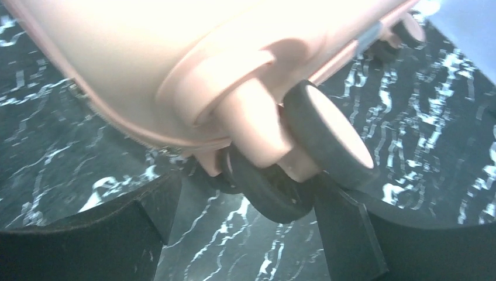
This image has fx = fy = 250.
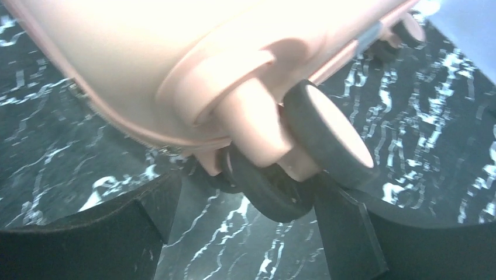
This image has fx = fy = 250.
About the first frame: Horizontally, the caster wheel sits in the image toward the right.
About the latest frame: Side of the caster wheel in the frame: right.
